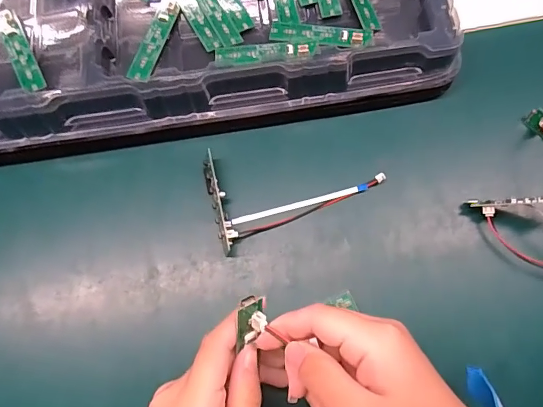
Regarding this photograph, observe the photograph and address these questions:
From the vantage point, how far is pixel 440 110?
34.7 cm

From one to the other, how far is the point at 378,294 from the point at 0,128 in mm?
311

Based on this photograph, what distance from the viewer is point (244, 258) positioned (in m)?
0.327

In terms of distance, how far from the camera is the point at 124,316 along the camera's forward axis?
320 millimetres

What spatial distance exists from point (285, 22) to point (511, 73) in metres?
0.206

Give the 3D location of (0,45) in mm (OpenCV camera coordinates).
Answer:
(-219, -129, 355)

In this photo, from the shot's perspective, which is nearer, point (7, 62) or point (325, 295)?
point (325, 295)

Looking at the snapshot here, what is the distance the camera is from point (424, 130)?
343mm

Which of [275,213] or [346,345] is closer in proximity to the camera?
[346,345]

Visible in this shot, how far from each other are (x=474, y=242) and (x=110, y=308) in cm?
28.4

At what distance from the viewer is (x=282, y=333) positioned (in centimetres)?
22.8

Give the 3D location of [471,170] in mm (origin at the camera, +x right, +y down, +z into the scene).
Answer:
(168, -28, 337)

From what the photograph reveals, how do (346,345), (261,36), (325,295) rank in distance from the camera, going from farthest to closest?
1. (261,36)
2. (325,295)
3. (346,345)

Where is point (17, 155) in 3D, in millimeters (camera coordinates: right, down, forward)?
(-203, -39, 349)

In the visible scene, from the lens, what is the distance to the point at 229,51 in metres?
0.340

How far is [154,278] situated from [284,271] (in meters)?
0.100

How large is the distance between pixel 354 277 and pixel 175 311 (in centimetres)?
13.8

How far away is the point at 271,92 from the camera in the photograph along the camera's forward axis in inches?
12.93

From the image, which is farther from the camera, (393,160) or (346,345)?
(393,160)

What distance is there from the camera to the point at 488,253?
1.030ft

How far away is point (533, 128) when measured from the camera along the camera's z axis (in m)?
0.332

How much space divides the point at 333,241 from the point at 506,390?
6.32 inches

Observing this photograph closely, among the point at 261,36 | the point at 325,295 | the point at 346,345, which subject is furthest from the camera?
the point at 261,36
